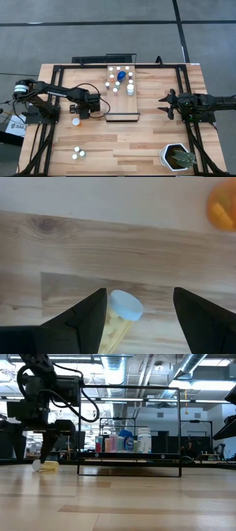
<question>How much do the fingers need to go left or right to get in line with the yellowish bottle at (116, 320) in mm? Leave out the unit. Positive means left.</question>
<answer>17</answer>
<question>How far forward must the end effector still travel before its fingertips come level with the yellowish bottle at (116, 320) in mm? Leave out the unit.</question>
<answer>11</answer>
